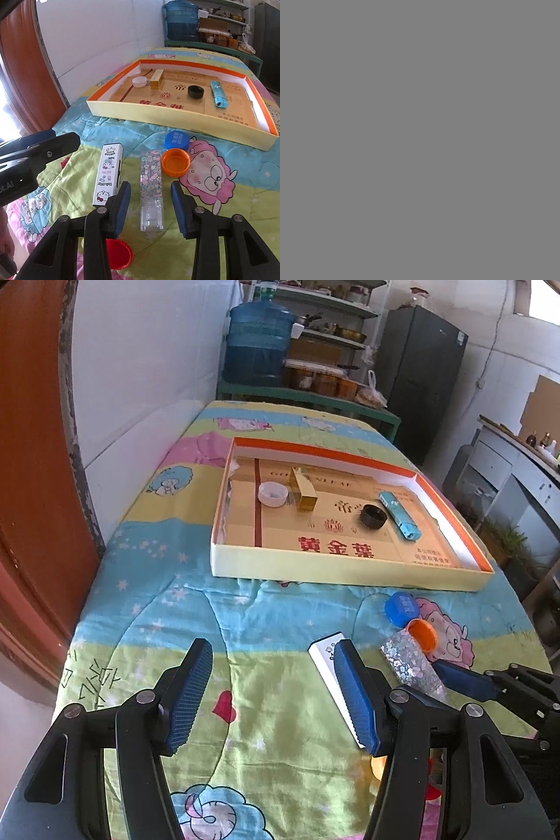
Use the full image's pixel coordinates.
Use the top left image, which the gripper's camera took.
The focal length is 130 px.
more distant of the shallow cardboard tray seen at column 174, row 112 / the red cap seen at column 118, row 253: the shallow cardboard tray
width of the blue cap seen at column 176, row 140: 3.0 centimeters
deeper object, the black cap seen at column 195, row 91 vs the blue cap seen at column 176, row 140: the black cap
